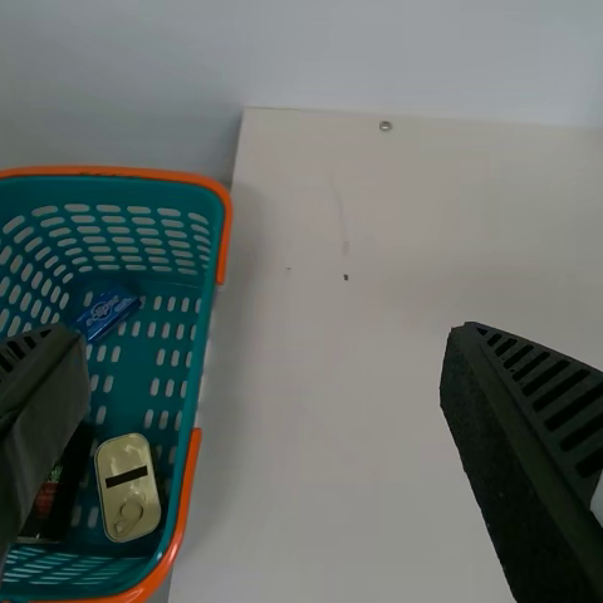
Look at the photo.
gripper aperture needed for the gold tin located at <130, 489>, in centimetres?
about 5.6 centimetres
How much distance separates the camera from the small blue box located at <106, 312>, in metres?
about 0.602 metres
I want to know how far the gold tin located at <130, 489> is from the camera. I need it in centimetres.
about 48.8 centimetres
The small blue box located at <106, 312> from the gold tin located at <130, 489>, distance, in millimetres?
about 218 millimetres
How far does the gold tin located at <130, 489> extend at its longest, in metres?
about 0.099 metres
